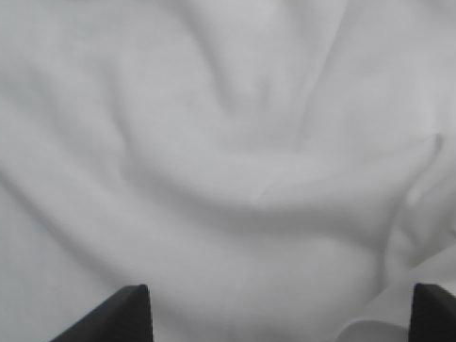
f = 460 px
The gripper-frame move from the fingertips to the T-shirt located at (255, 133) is nine millimetres to the left, twenty-six millimetres up and one hundred one millimetres forward.
